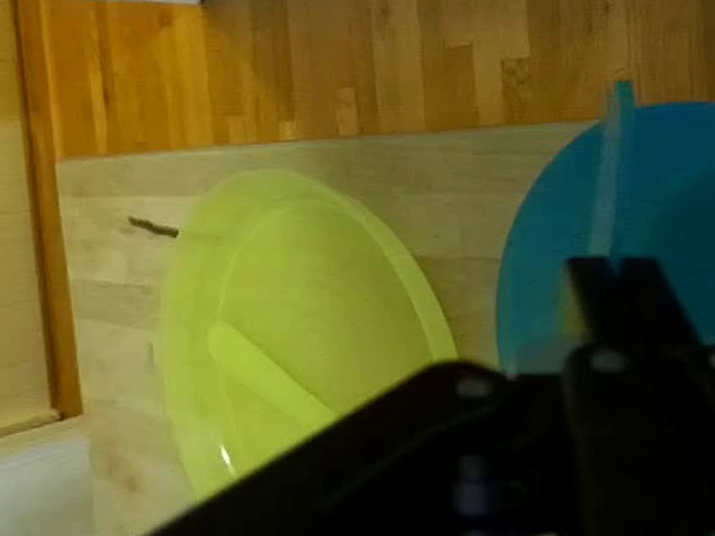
Operator: what is distance of the spot at [372, 236] to the camera
I need it in metres. A rough figure will do.
Robot: ~0.3 meters
Operator: I need to know if the spot at [45, 506] is closer than 0.7 meters to the camera.
Robot: No
Operator: Looking at this photo, what's the depth of the spot at [356, 234], in metres? A rough figure will do.
Robot: ~0.4 meters
Operator: Which one is more in the foreground, the spot at [418, 297] or the spot at [256, 48]?
Robot: The spot at [418, 297]
Operator: How far does the spot at [341, 54] sit from the spot at [356, 234], in metres? A rough figure will do.
Robot: ~1.4 meters
Operator: Am I right that the spot at [341, 54] is closer to the camera than the spot at [11, 427], or not?
Robot: Yes
Operator: Distance from the spot at [372, 236] to the spot at [11, 427], in metres? A rough figure will do.
Robot: ~2.6 meters
